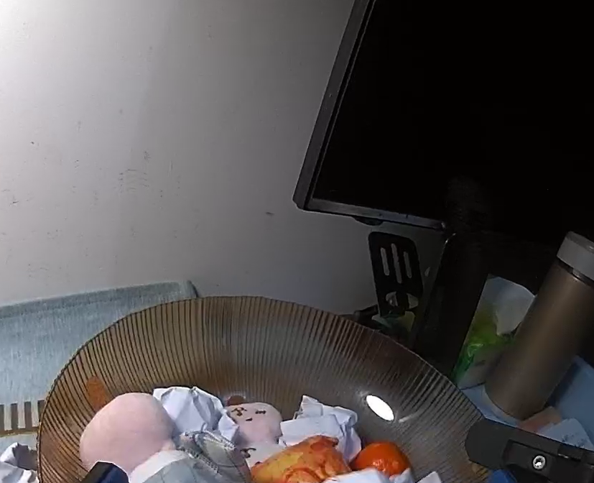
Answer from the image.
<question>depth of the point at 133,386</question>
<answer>Approximately 258 mm.</answer>
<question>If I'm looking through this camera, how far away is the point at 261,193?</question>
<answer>The camera is 388 mm from the point at 261,193.</answer>
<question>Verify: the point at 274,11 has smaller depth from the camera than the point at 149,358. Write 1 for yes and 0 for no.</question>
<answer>0</answer>
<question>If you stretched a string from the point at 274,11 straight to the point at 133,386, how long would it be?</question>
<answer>About 293 mm, straight-line.</answer>
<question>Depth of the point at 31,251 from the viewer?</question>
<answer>The camera is 298 mm from the point at 31,251.</answer>
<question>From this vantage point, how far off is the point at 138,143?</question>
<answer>Its depth is about 313 mm.</answer>
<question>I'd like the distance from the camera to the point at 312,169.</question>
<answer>277 mm or so.</answer>
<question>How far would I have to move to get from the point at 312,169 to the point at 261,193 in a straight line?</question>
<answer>About 119 mm.</answer>
